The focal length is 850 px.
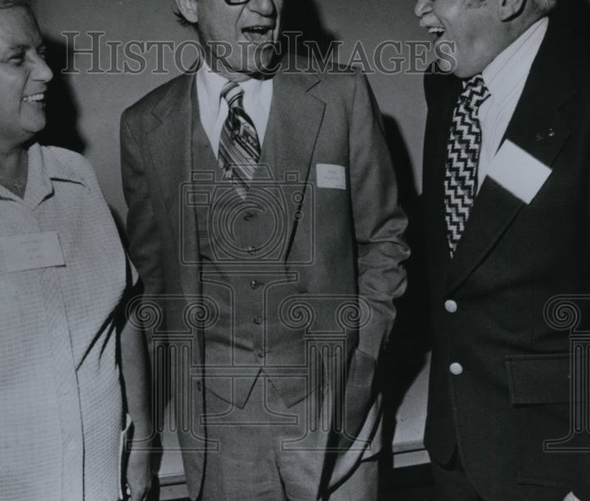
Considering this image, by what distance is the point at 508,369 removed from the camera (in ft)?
7.03

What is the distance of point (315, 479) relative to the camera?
2200 mm

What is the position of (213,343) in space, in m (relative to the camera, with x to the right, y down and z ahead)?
(-0.21, 0.24, 2.19)

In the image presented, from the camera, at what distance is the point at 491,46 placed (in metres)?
2.14

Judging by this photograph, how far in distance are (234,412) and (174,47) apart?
981 mm

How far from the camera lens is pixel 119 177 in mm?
2295

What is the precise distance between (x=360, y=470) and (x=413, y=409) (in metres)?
0.31

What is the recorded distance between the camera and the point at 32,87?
6.90 ft

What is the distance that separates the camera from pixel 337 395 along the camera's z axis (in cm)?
225

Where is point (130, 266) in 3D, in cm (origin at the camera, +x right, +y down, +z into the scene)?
(-44, 4, 225)

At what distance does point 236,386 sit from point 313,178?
57cm

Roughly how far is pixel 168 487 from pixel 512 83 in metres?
1.41

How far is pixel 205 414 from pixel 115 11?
1.10 meters

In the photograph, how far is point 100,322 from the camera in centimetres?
216

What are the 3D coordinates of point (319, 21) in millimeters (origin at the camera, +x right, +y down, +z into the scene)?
(65, -624, 2329)

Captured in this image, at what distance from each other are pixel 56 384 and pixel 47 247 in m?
0.34

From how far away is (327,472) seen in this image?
2.23 meters

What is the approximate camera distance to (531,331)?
2.15 m
